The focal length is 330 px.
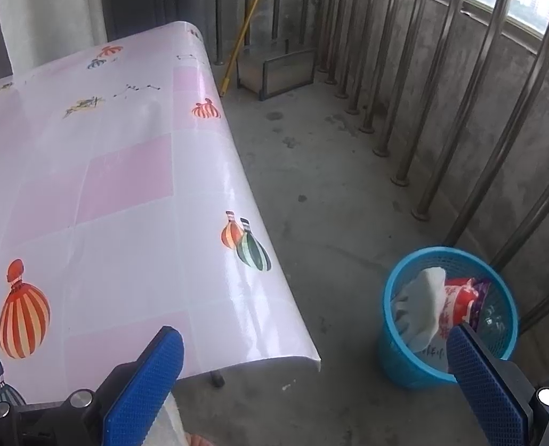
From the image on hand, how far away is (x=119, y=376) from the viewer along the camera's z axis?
0.245ft

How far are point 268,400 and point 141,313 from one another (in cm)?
47.2

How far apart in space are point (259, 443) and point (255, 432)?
23 millimetres

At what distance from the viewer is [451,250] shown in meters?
0.51

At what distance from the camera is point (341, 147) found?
3.486ft

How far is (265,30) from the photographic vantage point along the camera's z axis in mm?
1493

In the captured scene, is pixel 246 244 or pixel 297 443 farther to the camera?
pixel 297 443

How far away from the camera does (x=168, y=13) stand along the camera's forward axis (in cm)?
88.5

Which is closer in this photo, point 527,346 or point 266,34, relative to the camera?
point 527,346

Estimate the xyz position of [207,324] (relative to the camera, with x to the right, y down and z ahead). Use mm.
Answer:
(-38, 55, 173)

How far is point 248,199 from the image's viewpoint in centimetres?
26.5

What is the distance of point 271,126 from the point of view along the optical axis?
3.747 ft

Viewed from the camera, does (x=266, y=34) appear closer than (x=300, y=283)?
No

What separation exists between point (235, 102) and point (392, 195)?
2.415 feet

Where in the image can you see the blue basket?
(401, 370)

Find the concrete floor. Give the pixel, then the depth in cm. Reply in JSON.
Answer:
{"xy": [338, 219], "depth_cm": 84.9}

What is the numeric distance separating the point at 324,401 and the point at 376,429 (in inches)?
4.56

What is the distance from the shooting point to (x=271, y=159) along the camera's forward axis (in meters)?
1.01

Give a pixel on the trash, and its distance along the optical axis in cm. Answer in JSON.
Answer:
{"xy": [436, 305], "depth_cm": 42.6}

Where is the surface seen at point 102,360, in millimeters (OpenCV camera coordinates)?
(-102, 76, 159)
